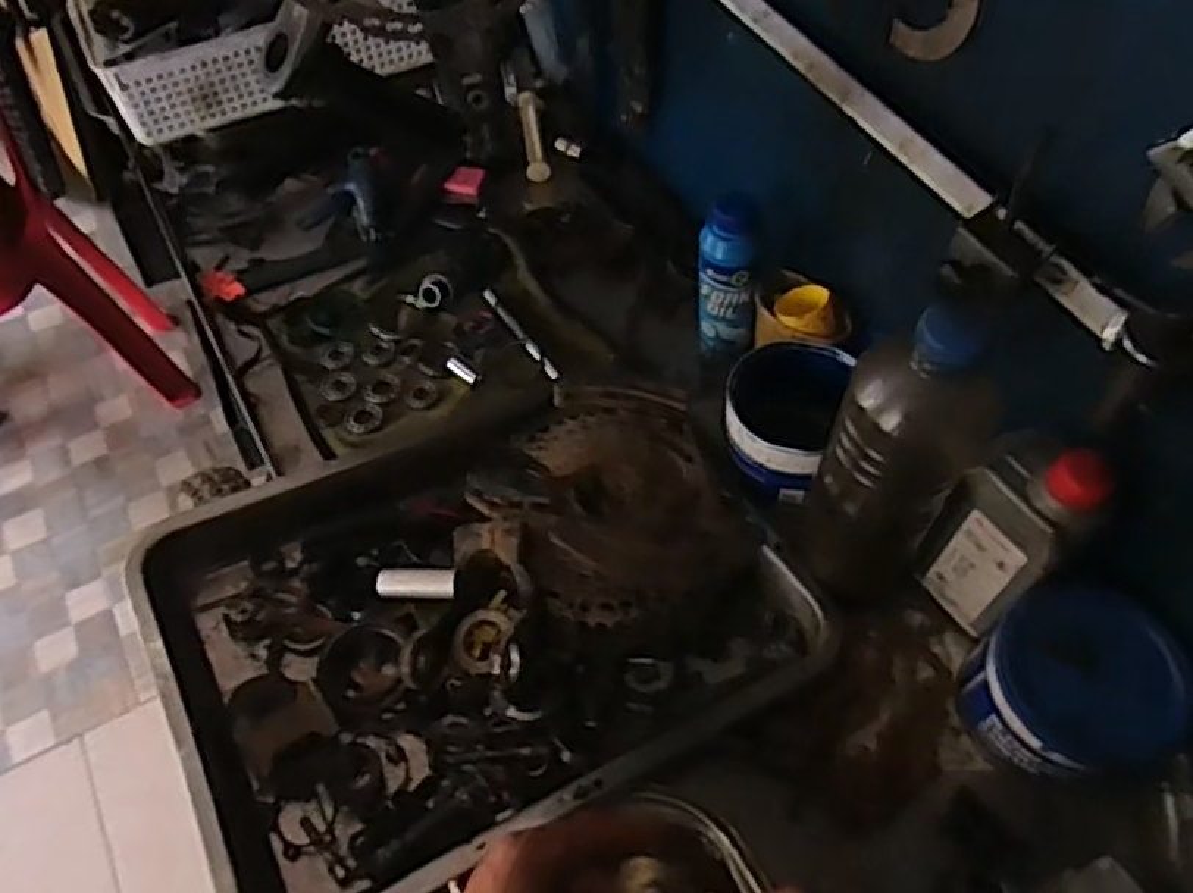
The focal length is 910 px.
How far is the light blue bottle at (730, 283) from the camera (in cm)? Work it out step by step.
Opposite edges: (728, 194), (728, 354)
Actual span ≈ 12.4 cm
Span in pixels = 354 - 194 = 160 px
Depth = focal length · actual span / span in pixels = 910 · 12.4 / 160 = 70.5 cm
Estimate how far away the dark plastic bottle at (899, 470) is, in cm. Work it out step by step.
Opposite edges: (972, 307), (829, 593)
Actual span ≈ 18.8 cm
Span in pixels = √((972 - 829)² + (593 - 307)²) = 320 px
Depth = focal length · actual span / span in pixels = 910 · 18.8 / 320 = 53.5 cm
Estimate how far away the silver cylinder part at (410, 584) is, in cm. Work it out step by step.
Opposite edges: (375, 584), (455, 584)
Actual span ≈ 5.3 cm
Span in pixels = 455 - 375 = 80 px
Depth = focal length · actual span / span in pixels = 910 · 5.3 / 80 = 60.3 cm
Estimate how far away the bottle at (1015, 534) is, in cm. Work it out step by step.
Opposite edges: (938, 605), (1094, 449)
Actual span ≈ 13.6 cm
Span in pixels = √((1094 - 938)² + (605 - 449)²) = 221 px
Depth = focal length · actual span / span in pixels = 910 · 13.6 / 221 = 56.0 cm
